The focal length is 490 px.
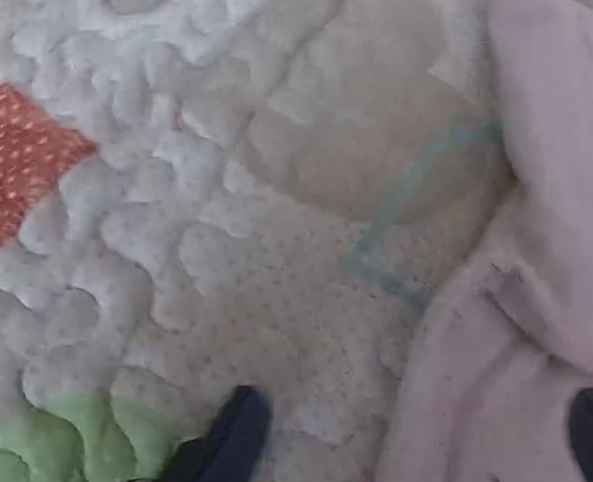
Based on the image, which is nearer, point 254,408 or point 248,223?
point 254,408

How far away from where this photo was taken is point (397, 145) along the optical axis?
0.164 m

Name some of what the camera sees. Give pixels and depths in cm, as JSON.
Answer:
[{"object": "heart-patterned quilt", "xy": [149, 69], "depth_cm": 14.9}]

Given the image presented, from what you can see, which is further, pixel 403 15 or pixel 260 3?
pixel 403 15

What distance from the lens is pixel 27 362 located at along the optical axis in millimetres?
107

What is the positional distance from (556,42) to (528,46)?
26 mm

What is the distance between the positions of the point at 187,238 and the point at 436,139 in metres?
0.096

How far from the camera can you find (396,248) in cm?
14.8

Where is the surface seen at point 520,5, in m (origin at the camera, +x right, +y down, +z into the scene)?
(0.108, -0.125, 0.210)

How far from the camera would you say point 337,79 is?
17.0cm

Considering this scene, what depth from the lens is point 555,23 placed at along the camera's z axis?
213 millimetres

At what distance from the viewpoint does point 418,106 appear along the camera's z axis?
17.4 cm

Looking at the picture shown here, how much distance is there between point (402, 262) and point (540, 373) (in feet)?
0.194

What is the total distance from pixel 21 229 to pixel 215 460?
0.083 metres

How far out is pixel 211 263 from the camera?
13.3 centimetres

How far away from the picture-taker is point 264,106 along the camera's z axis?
0.157 meters

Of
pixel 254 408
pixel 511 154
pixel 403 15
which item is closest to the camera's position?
pixel 254 408

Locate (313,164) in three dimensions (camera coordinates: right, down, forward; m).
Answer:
(0.005, -0.024, 0.154)
